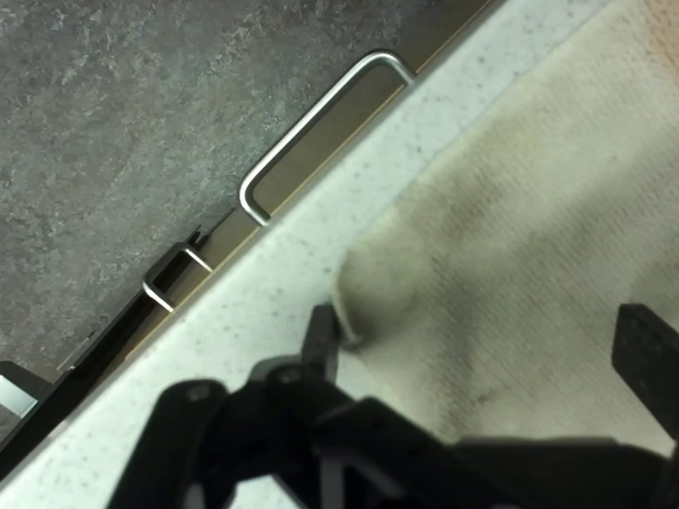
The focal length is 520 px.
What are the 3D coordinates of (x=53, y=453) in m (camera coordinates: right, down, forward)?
(-0.097, 0.068, 0.183)

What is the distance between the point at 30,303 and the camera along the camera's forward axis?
1147mm

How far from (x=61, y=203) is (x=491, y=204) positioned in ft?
3.604

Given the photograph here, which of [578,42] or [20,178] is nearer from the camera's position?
[578,42]

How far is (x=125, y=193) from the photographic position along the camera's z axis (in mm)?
1067

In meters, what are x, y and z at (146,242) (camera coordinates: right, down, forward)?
(-0.397, -0.025, 1.105)

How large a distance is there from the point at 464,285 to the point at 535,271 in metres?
0.023

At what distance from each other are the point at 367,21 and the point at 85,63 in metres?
0.521

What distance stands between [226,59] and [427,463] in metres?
1.006

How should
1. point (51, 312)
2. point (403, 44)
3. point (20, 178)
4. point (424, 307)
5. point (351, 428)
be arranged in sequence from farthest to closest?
point (51, 312) → point (20, 178) → point (403, 44) → point (424, 307) → point (351, 428)

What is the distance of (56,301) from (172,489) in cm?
121.0

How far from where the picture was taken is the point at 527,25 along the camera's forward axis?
0.138m

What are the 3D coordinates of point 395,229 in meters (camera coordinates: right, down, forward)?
(0.017, -0.008, 0.156)

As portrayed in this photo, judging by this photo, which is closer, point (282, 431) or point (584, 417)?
point (282, 431)

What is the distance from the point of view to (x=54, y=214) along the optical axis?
1.079 meters

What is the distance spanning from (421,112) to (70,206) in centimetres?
108.4

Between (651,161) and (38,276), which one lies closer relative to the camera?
(651,161)

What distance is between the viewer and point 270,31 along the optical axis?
3.153 feet

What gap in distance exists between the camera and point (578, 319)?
16.6cm

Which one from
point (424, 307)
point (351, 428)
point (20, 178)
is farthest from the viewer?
point (20, 178)

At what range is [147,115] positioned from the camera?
3.326 ft

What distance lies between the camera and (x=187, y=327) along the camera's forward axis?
16.7 centimetres

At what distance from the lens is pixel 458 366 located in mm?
172
